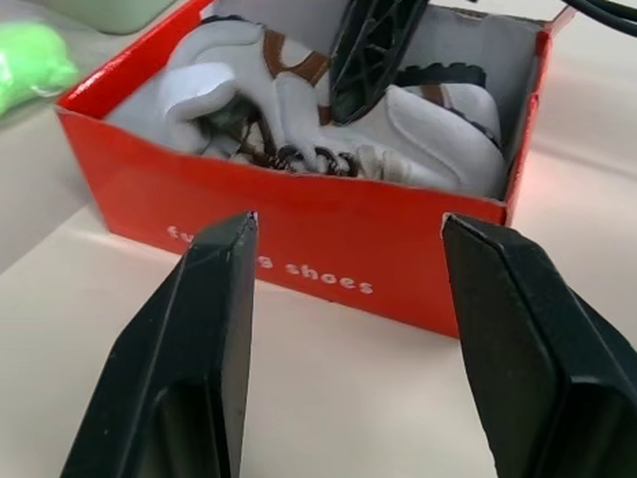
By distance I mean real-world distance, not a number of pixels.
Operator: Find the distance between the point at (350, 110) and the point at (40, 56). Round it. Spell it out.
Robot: nine inches
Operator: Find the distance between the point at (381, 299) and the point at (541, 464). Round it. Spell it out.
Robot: six inches
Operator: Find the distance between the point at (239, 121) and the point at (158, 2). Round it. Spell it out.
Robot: ten inches
